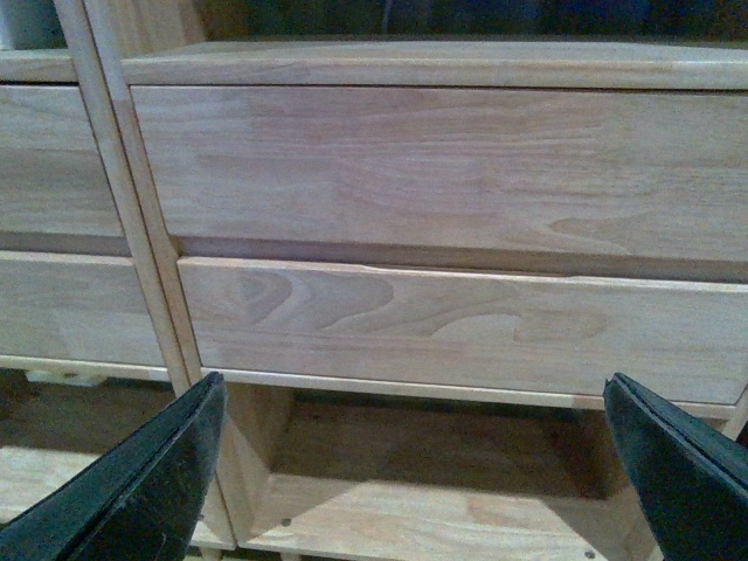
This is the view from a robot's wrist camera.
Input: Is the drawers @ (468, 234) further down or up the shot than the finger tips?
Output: up
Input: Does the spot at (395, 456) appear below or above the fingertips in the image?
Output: below
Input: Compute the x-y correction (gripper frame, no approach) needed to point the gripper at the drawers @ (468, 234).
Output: right 7.2 cm / down 9.2 cm
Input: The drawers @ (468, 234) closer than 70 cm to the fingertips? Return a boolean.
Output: true
